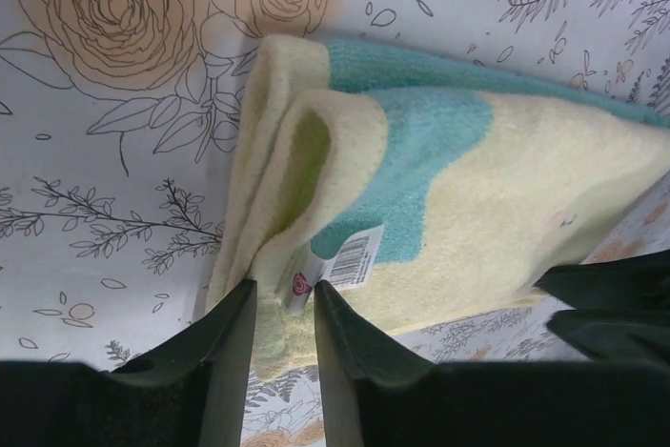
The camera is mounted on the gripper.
Prompt: Robot self-check: advance 20mm in gripper direction; still short of the towel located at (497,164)?
Response: Yes

Prompt: Is the fingertip distance to the white barcode label located at (346,271) shorter than 60mm?
Response: Yes

Prompt: Is the gripper's aim off the towel by no more than 40mm?
Response: No

